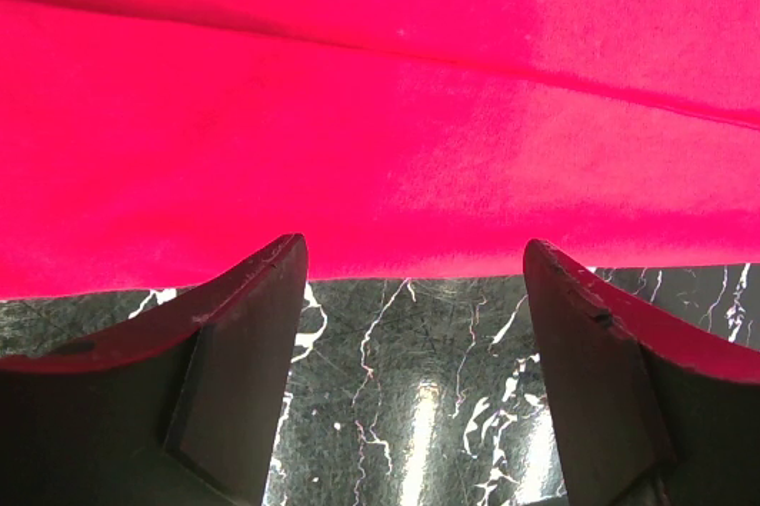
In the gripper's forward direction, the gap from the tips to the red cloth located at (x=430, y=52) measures 9 cm.
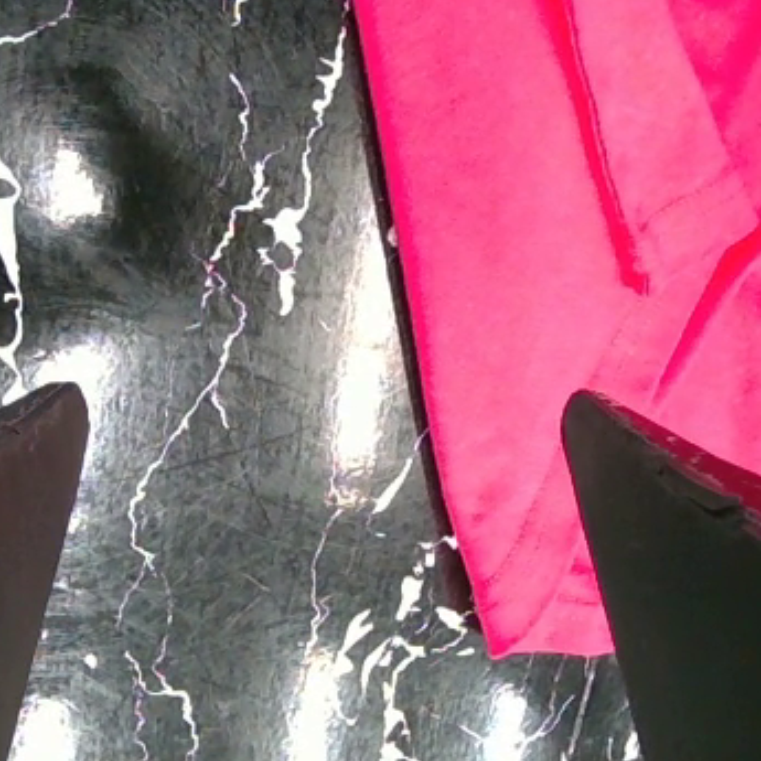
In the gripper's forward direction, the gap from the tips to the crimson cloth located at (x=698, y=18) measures 14 cm.
